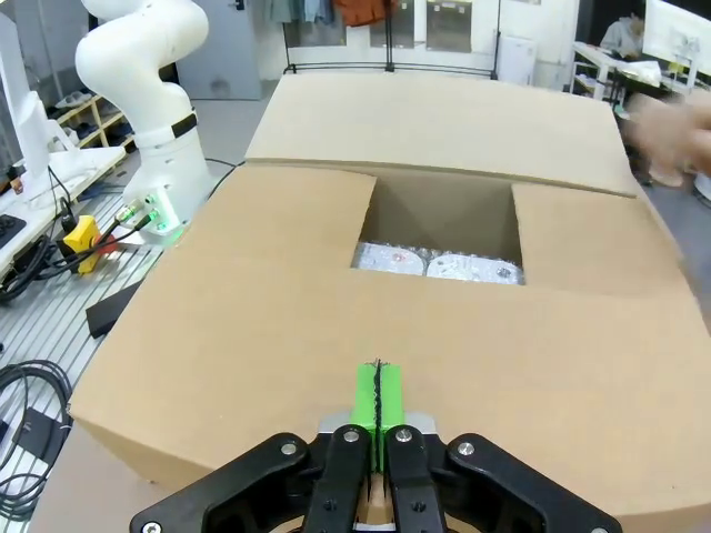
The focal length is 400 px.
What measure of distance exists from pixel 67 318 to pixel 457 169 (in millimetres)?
629

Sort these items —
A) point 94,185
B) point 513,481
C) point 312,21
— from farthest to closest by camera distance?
1. point 312,21
2. point 94,185
3. point 513,481

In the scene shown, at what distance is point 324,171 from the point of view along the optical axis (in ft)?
1.037

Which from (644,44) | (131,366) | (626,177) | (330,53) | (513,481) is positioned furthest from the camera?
(330,53)

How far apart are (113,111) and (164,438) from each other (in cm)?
338.5

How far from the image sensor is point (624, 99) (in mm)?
2081

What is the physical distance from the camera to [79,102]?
2150 mm

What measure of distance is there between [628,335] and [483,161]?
7.26 inches

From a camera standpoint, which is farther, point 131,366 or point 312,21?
point 312,21

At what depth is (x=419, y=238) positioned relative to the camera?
0.352 m

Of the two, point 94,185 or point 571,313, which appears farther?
point 94,185

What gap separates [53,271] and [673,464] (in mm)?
828

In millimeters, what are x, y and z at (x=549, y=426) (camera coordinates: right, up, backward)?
(75, -59, -135)

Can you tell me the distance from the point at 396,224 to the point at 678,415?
0.268 metres

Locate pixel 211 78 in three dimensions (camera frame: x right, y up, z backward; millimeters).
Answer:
(-1393, 1896, -3369)

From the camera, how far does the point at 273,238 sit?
25.2cm

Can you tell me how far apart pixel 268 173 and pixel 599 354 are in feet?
0.885

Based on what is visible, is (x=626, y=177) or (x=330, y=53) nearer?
(x=626, y=177)

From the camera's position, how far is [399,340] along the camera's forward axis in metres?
0.173

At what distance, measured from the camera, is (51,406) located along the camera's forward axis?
1.364 ft

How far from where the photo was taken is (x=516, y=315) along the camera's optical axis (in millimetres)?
179

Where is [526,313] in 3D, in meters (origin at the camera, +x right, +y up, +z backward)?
(0.081, -0.018, -0.180)

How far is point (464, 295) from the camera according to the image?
19.0 cm
